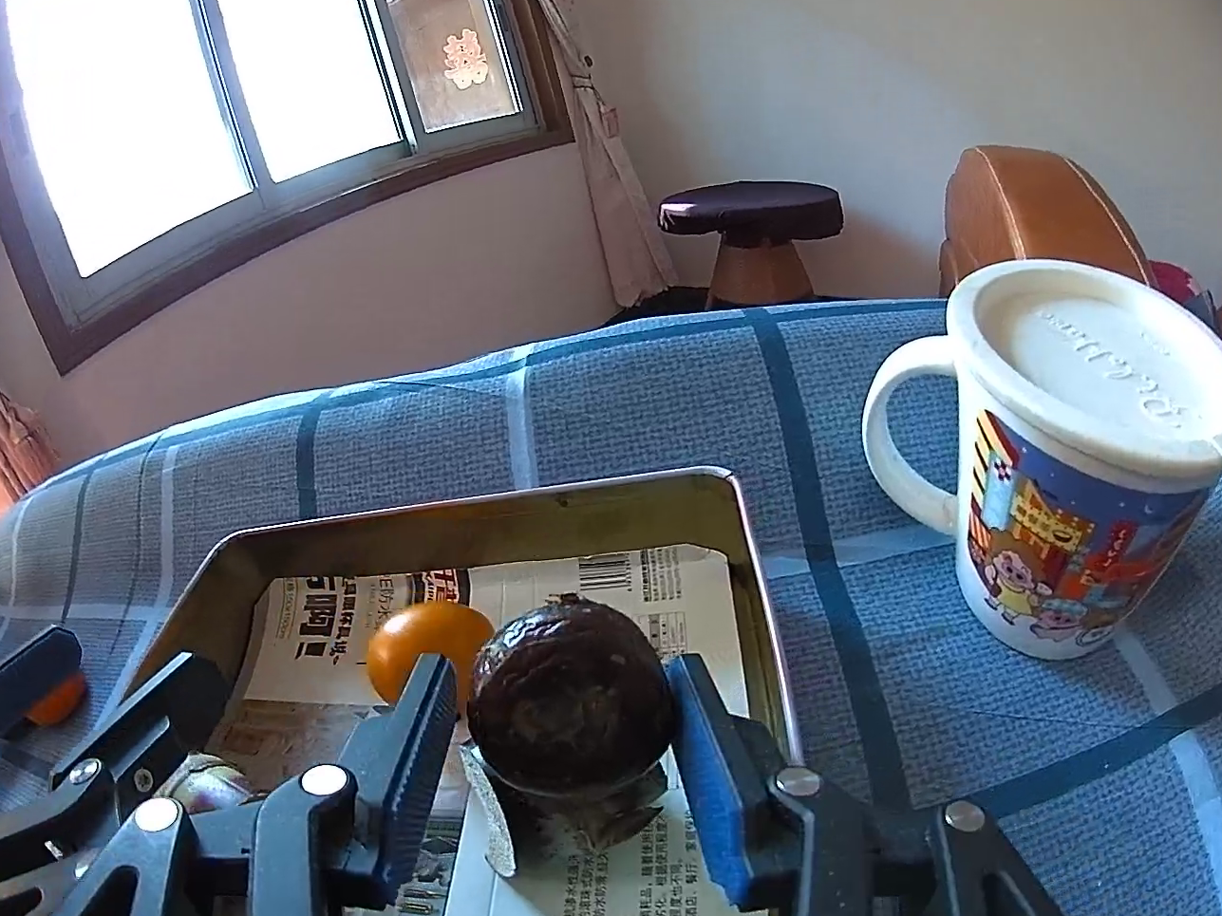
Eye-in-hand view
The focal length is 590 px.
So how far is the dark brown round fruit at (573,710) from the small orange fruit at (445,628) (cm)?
8.2
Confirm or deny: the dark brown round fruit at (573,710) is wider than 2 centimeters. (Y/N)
Y
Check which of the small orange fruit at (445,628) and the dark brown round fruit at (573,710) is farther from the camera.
small orange fruit
